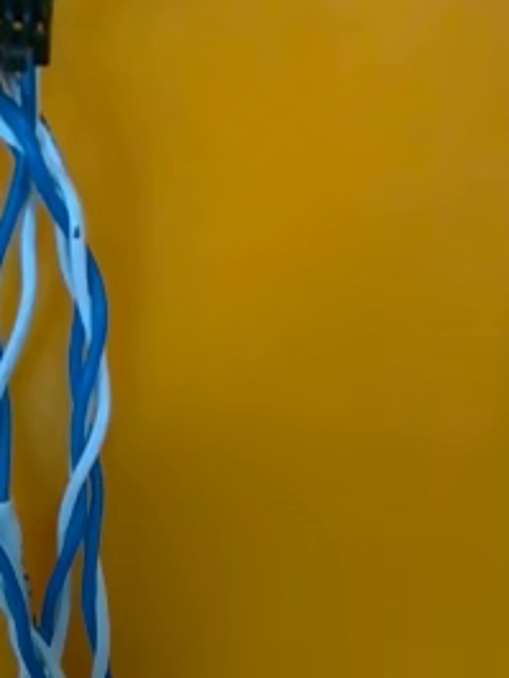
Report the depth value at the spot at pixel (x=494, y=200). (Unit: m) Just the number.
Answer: 0.081
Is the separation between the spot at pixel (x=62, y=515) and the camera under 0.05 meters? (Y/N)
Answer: N
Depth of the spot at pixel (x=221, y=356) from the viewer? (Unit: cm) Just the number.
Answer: 8.4
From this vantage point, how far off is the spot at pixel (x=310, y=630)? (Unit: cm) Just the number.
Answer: 9.1
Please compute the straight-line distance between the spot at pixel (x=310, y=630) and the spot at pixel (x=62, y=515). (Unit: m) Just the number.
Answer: 0.025
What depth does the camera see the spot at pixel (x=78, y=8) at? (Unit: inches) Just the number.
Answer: 3.0
